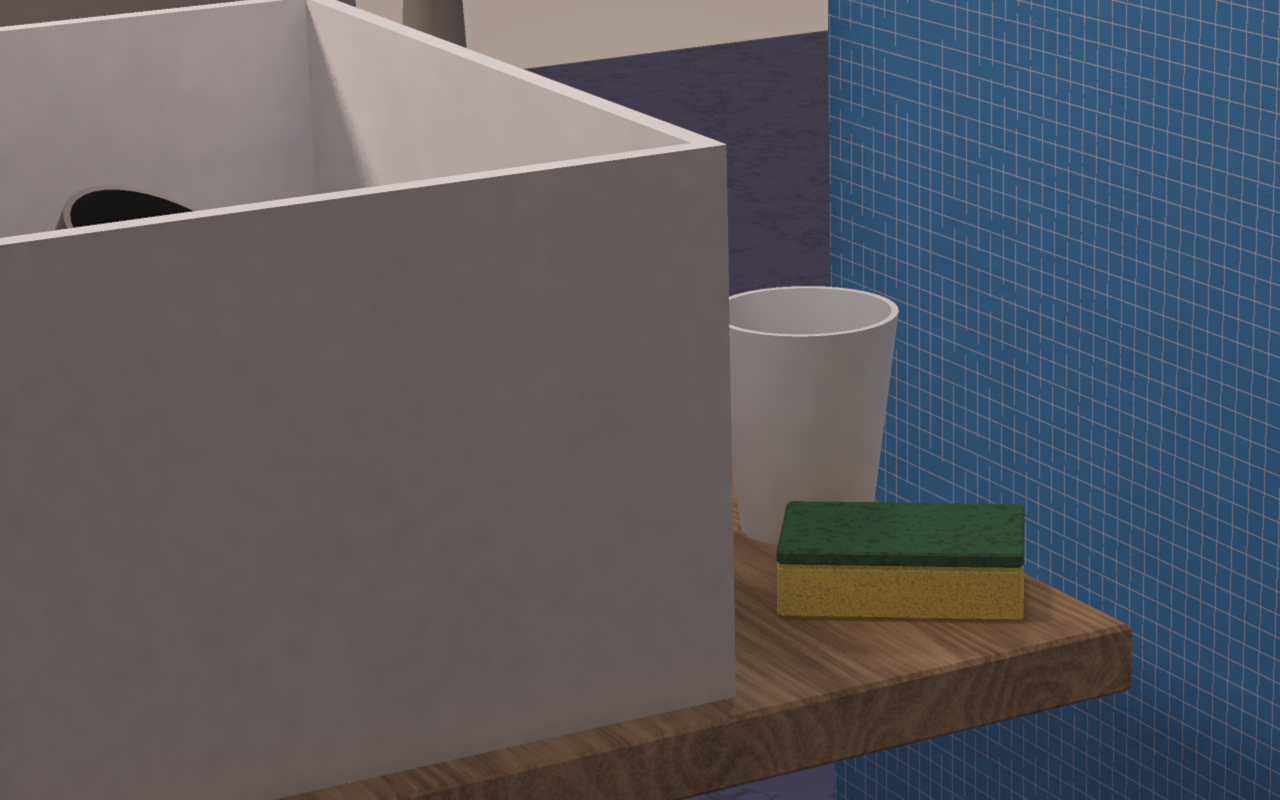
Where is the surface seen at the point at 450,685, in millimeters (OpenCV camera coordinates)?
(-70, 106, 1227)

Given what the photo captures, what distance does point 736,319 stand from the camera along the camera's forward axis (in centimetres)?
147.9

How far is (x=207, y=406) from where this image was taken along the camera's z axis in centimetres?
115.4

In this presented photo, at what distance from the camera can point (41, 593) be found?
3.746 ft

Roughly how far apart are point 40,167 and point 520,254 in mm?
396

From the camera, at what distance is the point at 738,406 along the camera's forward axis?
144.3cm

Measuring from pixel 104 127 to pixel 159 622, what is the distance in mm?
419

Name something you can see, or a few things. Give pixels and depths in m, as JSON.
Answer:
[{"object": "sponge", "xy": [901, 561], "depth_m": 1.355}]

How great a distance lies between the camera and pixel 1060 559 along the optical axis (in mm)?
2032

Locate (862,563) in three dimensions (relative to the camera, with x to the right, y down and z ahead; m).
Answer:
(0.091, 0.067, 1.357)

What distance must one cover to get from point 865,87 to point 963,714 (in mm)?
885

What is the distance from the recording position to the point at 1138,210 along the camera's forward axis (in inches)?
74.94

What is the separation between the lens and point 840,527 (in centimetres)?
138.7

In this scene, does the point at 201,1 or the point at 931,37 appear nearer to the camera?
the point at 201,1

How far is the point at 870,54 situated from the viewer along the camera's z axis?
6.997ft

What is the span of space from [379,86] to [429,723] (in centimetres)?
37.2

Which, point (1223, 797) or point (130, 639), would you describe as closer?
point (130, 639)

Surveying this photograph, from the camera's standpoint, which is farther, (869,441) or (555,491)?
(869,441)
